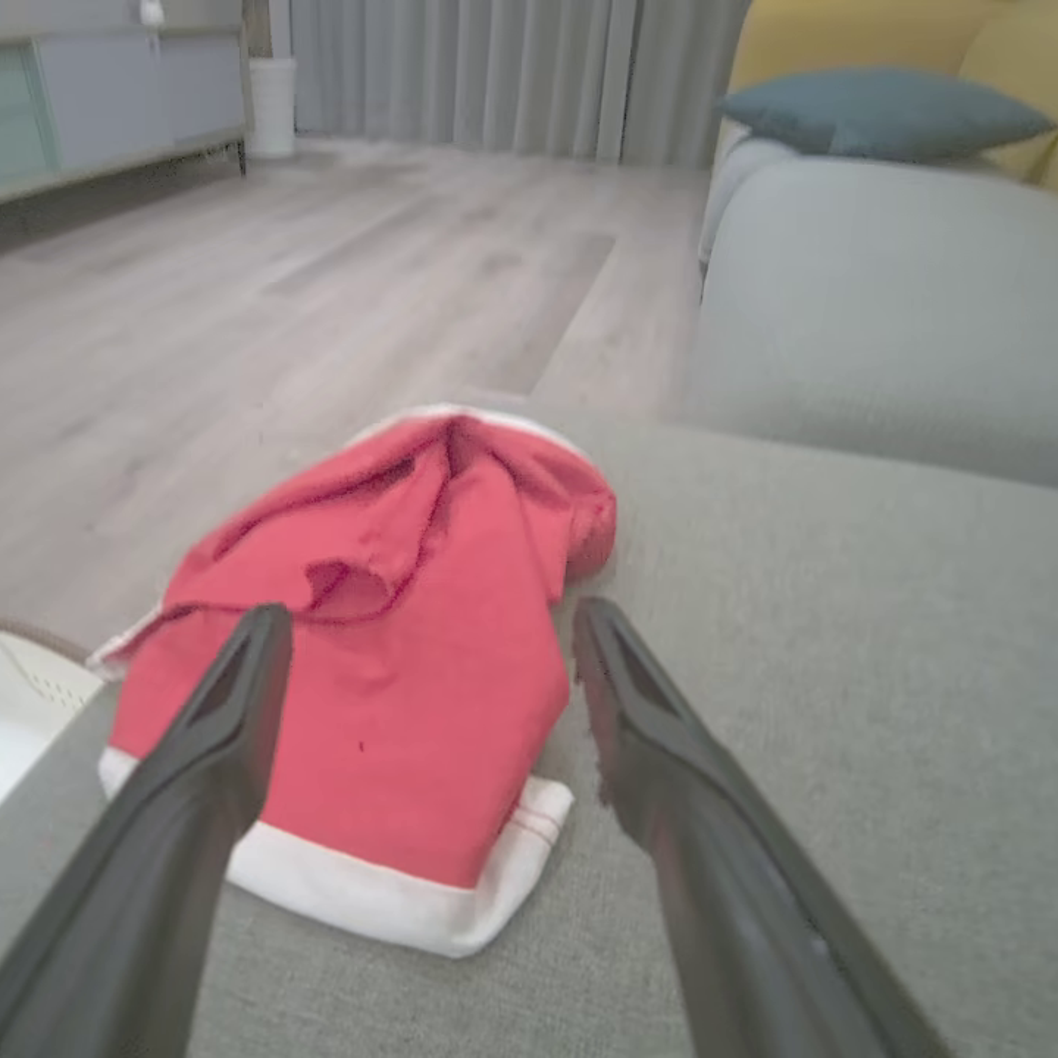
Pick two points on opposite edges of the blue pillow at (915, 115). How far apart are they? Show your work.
Physical size ≈ 62.0 cm
Edge pixels: (725, 99), (1053, 127)
Size in pixels = √((1053 - 725)² + (127 - 99)²) = 329 px
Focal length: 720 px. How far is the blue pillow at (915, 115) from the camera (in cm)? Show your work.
Depth = focal length · physical size / size in pixels = 720 · 62.0 / 329 = 135.7 cm
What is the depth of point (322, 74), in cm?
351.9
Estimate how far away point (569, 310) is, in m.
1.654
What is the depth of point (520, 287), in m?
1.766
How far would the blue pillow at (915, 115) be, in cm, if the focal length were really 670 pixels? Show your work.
Depth = focal length · physical size / size in pixels = 670 · 62.0 / 329 = 126.3 cm
